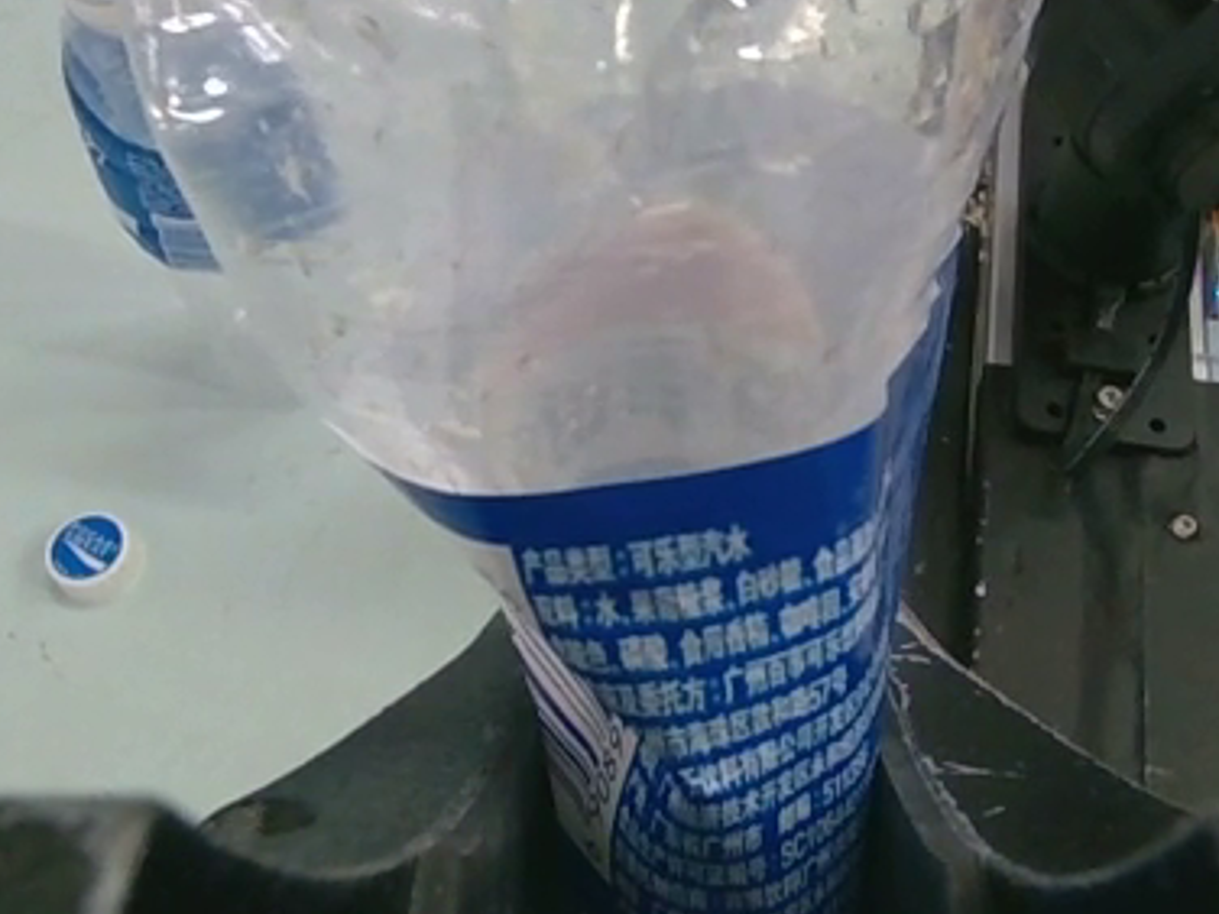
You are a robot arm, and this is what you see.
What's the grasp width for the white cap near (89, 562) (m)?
Around 0.031 m.
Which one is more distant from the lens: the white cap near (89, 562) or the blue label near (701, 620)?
The white cap.
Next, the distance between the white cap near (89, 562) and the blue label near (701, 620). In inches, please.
Around 17.0 in.
